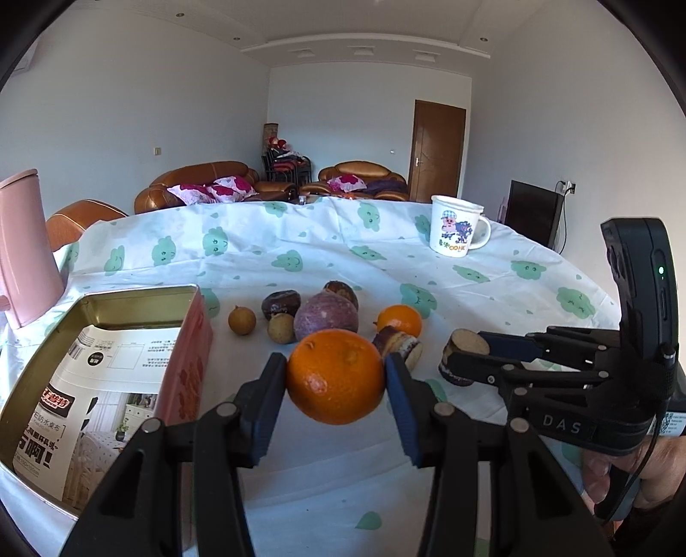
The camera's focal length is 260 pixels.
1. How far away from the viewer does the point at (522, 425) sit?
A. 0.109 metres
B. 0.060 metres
B
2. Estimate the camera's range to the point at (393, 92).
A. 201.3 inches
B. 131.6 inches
B
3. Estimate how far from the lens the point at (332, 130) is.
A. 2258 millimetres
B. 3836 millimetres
B
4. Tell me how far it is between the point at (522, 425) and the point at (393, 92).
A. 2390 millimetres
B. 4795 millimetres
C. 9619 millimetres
B
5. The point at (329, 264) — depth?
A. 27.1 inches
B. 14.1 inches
B
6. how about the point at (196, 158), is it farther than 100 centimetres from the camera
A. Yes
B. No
A
